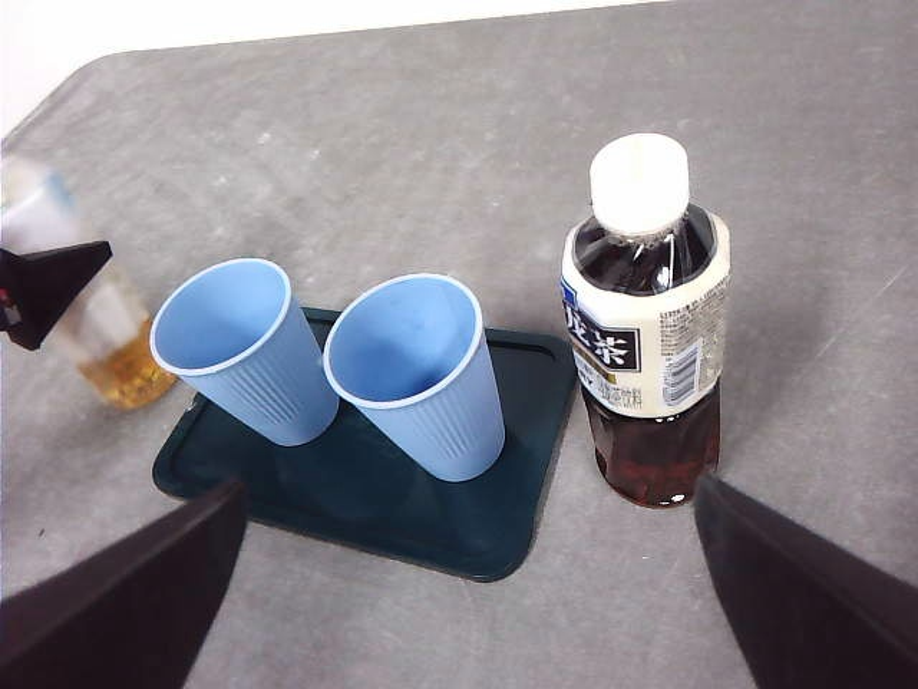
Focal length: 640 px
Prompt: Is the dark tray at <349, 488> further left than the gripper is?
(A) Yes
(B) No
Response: (A) Yes

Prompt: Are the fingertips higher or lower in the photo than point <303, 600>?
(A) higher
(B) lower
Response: (A) higher

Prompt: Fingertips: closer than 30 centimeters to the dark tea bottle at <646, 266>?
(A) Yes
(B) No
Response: (A) Yes

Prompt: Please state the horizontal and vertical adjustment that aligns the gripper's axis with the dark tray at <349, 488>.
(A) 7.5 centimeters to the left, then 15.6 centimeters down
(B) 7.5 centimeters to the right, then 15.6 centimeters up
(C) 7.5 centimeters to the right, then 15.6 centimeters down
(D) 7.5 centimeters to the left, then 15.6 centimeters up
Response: (A) 7.5 centimeters to the left, then 15.6 centimeters down

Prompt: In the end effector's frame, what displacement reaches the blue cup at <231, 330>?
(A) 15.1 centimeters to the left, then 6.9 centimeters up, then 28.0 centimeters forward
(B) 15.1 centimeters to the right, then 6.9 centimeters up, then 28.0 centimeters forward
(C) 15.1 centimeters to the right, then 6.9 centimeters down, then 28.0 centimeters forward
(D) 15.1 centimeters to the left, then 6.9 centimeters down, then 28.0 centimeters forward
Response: (D) 15.1 centimeters to the left, then 6.9 centimeters down, then 28.0 centimeters forward

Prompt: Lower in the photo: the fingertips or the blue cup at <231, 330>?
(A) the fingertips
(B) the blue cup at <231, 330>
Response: (A) the fingertips

